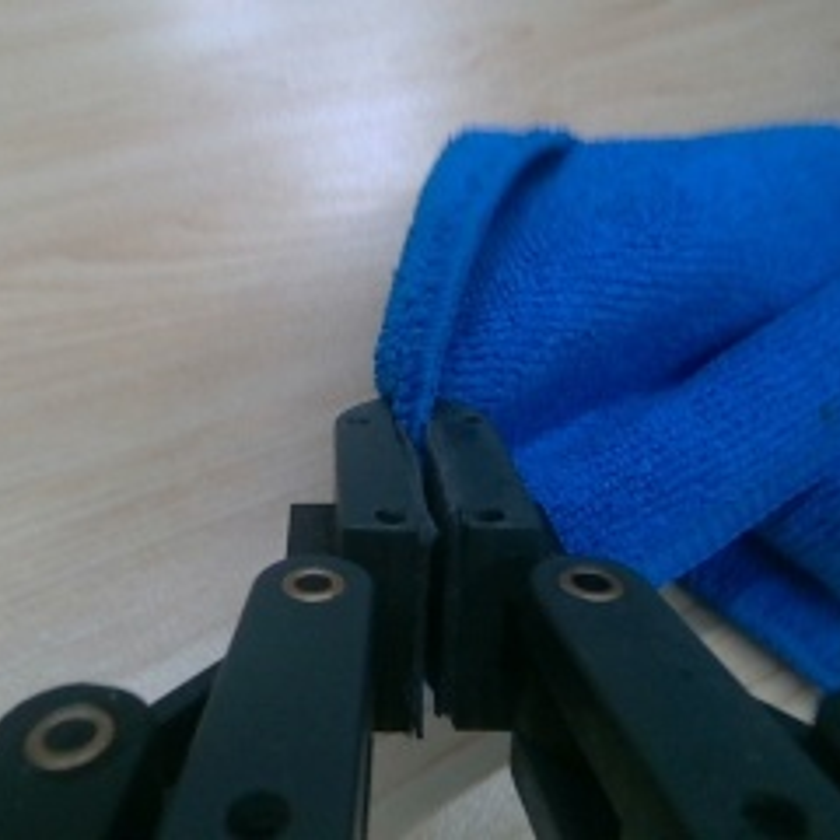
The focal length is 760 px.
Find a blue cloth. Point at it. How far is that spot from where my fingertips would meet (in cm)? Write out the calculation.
Where the fingertips would meet: at (394, 470), depth: about 11.4 cm
Blue cloth: at (743, 316), depth: about 12.0 cm
Forward = object depth - fingertip depth = 12.0 - 11.4 = 0.6 cm
Right of the fingertips: about 5.6 cm
Down from the fingertips: about -2.4 cm
Distance = sqrt(forward^2 + right^2 + down^2) = sqrt(0.6^2 + 5.6^2 + (-2.4)^2) = 6.1 cm
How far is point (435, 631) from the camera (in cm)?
8.4
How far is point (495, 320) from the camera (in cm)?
11.7
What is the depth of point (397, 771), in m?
0.125
